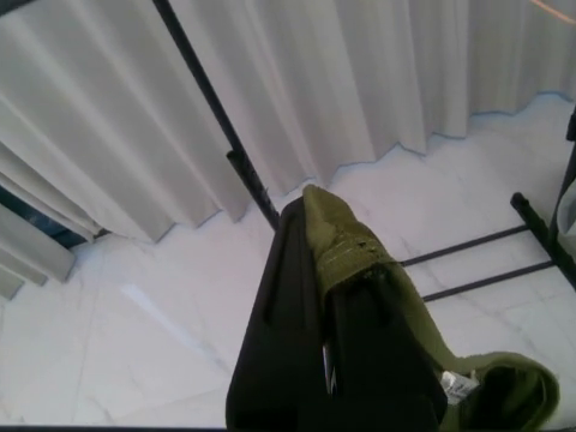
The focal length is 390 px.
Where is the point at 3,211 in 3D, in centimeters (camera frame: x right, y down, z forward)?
(-120.1, -1.8, 159.9)

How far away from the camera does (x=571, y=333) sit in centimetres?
105.7

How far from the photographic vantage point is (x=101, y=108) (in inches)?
50.86

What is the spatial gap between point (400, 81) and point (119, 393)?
1.499 m

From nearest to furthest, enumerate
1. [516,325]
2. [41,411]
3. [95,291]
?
[516,325] < [41,411] < [95,291]

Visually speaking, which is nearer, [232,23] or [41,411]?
[232,23]

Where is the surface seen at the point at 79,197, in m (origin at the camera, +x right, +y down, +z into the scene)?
(-0.877, -0.078, 1.615)

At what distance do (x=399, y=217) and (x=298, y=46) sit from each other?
27.64 inches

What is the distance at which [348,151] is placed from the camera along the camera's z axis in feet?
5.344

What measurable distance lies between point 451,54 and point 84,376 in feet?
5.828

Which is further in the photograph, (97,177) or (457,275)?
(97,177)

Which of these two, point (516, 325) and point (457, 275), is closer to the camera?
point (516, 325)

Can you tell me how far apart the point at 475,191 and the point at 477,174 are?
0.264ft

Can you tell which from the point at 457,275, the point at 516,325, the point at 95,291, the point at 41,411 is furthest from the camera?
the point at 95,291

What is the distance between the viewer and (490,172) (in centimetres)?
145.1

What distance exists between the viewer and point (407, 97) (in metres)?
1.422

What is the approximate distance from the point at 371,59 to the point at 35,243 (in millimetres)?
1609

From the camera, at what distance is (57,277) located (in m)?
1.786

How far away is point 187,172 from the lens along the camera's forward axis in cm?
157.3

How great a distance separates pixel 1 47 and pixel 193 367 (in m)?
1.171

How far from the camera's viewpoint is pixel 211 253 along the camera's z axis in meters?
1.641

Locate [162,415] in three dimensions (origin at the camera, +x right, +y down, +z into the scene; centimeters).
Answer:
(-41.6, 66.6, 127.5)

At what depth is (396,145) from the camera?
166.4cm
